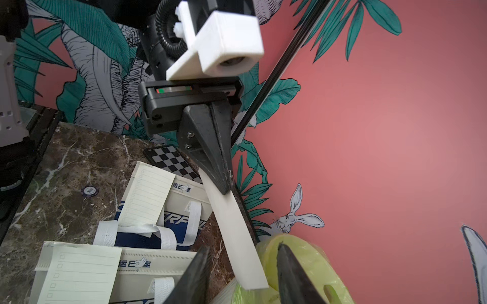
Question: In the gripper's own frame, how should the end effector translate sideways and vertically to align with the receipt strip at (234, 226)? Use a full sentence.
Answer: The sideways and vertical offset from the gripper's axis to the receipt strip at (234, 226) is 0.7 cm left and 3.6 cm down.

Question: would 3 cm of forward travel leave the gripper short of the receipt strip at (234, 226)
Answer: yes

